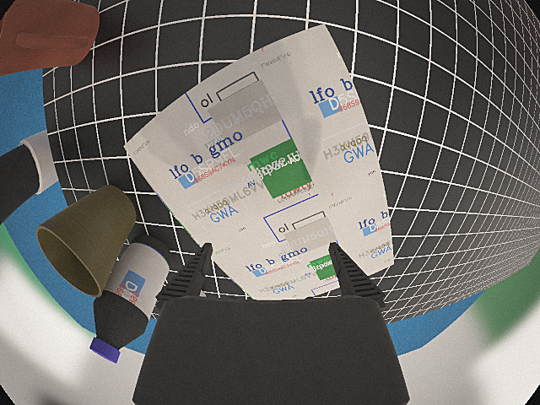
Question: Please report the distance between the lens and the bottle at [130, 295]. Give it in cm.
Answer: 14.7 cm

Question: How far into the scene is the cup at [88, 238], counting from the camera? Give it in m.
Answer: 0.117 m

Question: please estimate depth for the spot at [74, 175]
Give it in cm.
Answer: 17.0 cm

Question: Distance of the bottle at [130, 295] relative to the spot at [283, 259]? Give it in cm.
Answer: 17.3 cm

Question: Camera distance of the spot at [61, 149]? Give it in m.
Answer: 0.151 m

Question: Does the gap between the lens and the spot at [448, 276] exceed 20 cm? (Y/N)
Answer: Y

